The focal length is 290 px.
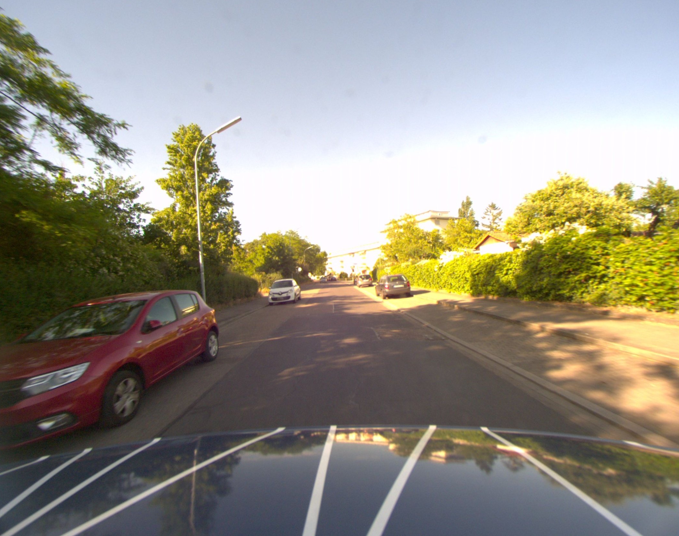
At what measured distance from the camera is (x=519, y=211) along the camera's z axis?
43.2 ft

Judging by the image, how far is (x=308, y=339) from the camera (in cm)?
774

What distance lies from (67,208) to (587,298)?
12416 mm

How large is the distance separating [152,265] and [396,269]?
2373cm

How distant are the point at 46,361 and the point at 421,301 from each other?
14.7 m

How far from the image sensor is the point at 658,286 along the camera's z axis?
20.1ft

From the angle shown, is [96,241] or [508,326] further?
[508,326]

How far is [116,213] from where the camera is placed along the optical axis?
43.3 ft

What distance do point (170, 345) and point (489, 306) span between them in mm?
10539

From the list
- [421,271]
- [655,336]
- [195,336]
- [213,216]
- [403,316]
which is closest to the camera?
[195,336]

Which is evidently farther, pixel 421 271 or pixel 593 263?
pixel 421 271

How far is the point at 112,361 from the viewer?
3.28 meters

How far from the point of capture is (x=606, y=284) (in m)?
7.44

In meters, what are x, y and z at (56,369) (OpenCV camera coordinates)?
(-2.93, 1.05, 2.93)

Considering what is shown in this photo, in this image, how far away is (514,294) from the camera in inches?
439

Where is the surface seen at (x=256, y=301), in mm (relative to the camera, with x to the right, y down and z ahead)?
(-6178, 2480, 21445)

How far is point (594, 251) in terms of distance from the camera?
7.48 meters

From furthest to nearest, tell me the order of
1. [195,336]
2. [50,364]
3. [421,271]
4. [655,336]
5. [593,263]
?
1. [421,271]
2. [593,263]
3. [655,336]
4. [195,336]
5. [50,364]

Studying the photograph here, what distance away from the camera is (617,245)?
7225 millimetres

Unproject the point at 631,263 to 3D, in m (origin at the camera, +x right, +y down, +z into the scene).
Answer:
(6.70, -0.08, 6.88)

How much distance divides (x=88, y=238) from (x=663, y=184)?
1885 cm

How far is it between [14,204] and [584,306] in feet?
42.6

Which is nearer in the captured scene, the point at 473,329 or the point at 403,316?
the point at 473,329
